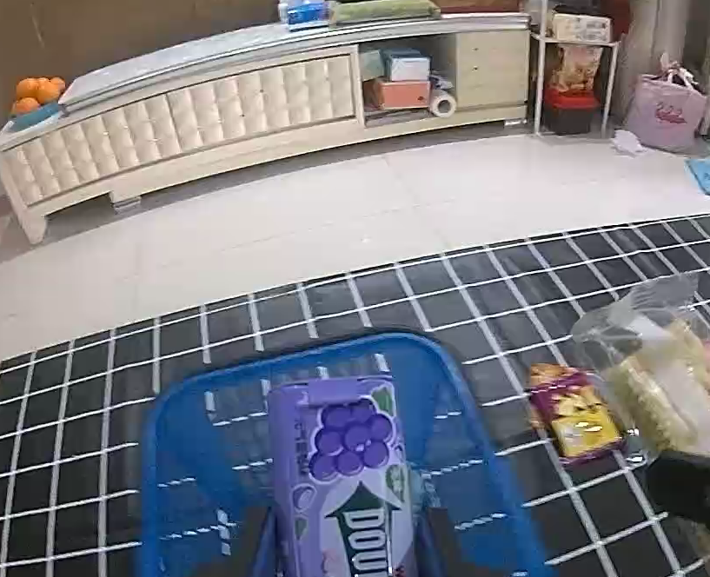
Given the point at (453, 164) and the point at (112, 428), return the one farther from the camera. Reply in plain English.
Checking the point at (453, 164) against the point at (112, 428), the farther from the camera turns out to be the point at (453, 164).
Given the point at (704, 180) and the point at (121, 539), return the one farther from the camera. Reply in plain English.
Checking the point at (704, 180) against the point at (121, 539), the farther from the camera turns out to be the point at (704, 180).
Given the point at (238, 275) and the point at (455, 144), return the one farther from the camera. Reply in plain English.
Checking the point at (238, 275) against the point at (455, 144), the farther from the camera turns out to be the point at (455, 144).
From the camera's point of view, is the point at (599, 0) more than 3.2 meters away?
no
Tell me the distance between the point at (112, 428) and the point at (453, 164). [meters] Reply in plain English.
The point at (112, 428) and the point at (453, 164) sit about 1.37 meters from each other.
